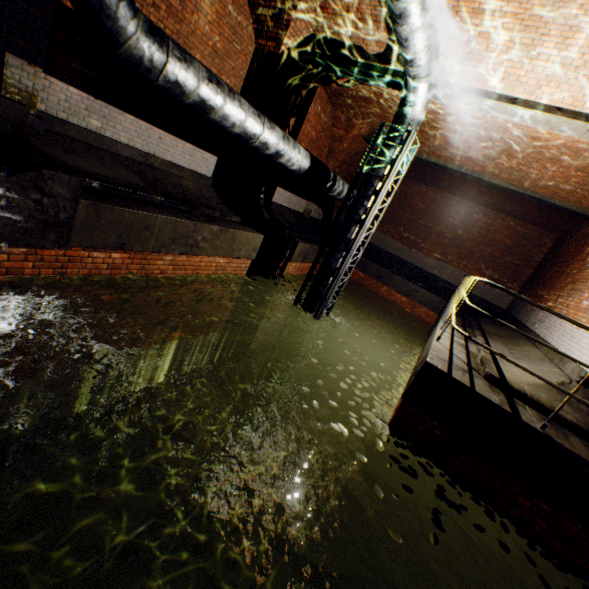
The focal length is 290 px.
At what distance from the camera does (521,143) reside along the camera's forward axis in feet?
24.6

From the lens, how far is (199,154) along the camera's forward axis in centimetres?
759

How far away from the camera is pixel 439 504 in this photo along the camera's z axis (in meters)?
4.22

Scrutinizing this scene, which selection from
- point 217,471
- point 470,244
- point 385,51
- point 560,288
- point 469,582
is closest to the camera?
point 469,582

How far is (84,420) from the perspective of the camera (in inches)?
229

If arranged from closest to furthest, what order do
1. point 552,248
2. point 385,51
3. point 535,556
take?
1. point 535,556
2. point 385,51
3. point 552,248

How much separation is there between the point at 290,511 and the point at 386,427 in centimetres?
355

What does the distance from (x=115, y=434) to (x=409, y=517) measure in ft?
18.9

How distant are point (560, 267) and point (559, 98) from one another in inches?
280

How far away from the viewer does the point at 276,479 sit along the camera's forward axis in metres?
7.14

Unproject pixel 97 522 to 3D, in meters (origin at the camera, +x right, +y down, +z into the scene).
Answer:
(-3.40, 3.92, 5.07)

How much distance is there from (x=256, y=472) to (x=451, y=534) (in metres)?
4.50

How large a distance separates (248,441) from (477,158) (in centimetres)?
1090

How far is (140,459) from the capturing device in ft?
20.3

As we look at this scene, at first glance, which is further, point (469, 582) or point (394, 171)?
point (394, 171)

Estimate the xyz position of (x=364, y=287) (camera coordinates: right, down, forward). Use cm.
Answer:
(350, -34, 1462)

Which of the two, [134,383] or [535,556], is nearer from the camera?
[535,556]

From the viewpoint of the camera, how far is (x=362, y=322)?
1480 centimetres

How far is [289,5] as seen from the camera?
606cm

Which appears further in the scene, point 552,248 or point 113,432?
point 552,248

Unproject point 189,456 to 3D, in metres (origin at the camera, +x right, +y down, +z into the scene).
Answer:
(-2.45, 3.78, 6.85)

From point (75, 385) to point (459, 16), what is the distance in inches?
355

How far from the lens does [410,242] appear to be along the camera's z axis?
51.1ft
